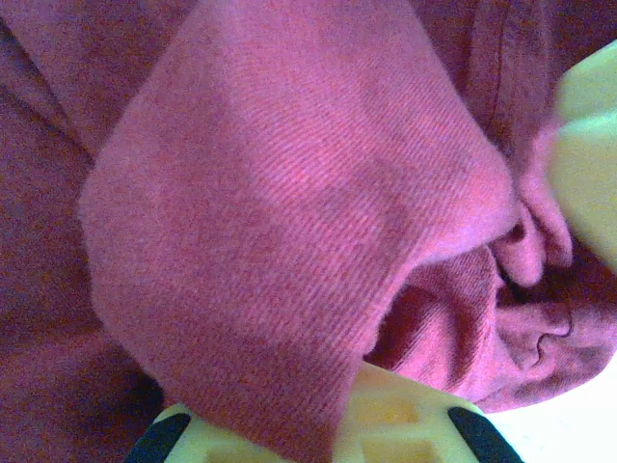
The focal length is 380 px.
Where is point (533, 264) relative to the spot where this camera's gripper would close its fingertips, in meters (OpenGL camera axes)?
(0.073, 0.023, -0.032)

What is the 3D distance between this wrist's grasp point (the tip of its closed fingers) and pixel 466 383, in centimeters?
5.5

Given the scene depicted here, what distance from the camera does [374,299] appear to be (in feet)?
0.214

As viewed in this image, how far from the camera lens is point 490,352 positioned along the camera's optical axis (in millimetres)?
120

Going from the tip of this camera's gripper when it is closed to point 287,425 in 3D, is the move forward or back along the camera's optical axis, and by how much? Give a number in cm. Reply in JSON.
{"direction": "back", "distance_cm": 3.5}

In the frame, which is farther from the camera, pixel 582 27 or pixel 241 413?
pixel 582 27

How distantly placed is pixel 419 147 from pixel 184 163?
0.163ft

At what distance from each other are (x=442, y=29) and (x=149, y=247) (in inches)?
4.68

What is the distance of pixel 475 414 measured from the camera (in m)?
0.062

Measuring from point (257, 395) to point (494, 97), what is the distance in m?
0.120

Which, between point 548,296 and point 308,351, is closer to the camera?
point 308,351

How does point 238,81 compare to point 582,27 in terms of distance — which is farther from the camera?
point 582,27

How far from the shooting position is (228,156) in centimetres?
7.4

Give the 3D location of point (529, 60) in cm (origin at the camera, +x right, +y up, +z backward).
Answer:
(7.3, 5.7, -12.4)

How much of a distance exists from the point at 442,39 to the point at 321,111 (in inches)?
3.07

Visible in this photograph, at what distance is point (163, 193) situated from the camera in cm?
7.8

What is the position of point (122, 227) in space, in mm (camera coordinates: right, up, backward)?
(-40, 1, -79)

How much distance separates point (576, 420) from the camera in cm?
21.6

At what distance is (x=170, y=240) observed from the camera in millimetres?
74

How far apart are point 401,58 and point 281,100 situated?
3.6 centimetres

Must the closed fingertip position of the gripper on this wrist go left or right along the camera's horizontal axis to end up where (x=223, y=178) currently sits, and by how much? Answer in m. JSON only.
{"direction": "left", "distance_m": 0.019}

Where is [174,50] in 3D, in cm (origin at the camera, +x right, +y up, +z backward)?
(-3.1, 4.1, -8.4)

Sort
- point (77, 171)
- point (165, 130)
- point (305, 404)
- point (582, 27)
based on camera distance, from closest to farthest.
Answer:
point (305, 404), point (165, 130), point (77, 171), point (582, 27)

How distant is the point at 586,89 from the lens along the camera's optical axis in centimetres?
9.9

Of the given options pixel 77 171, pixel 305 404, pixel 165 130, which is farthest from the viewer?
pixel 77 171

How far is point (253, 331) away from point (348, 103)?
51 millimetres

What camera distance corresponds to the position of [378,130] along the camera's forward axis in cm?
8.0
